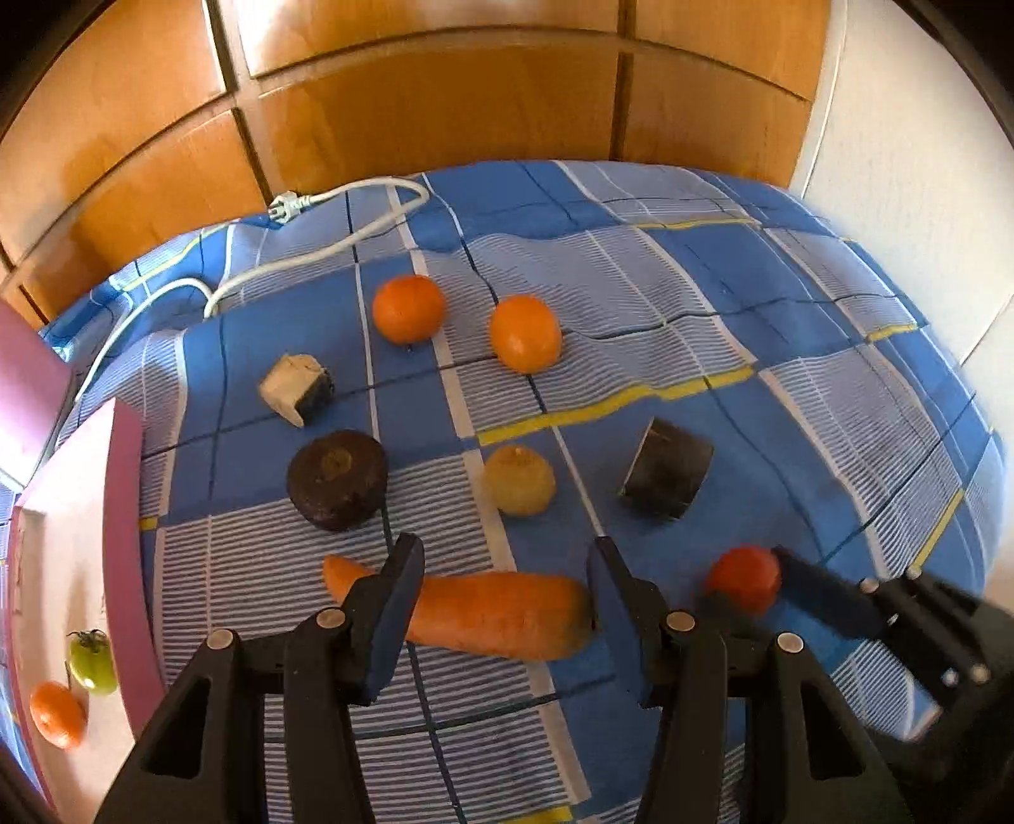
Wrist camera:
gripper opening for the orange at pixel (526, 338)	3 centimetres
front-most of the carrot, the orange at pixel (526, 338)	The carrot
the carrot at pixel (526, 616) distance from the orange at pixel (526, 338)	12 centimetres
